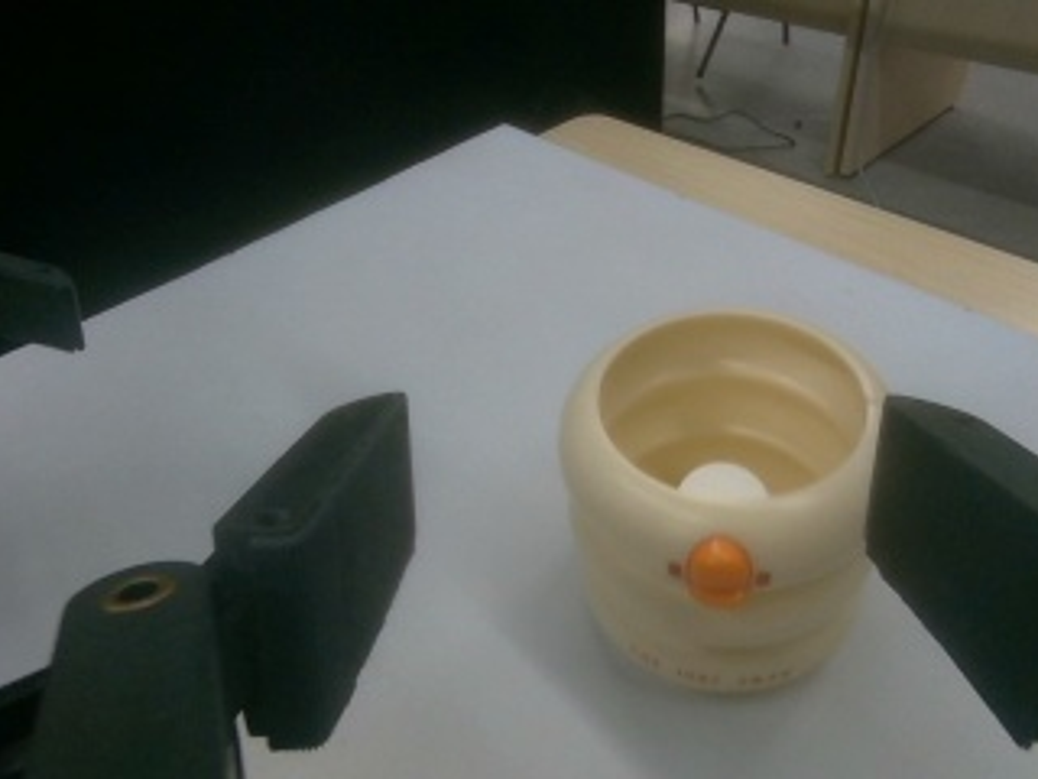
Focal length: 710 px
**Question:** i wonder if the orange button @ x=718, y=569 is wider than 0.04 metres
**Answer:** nope

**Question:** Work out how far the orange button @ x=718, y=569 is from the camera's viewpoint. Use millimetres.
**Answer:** 182 millimetres

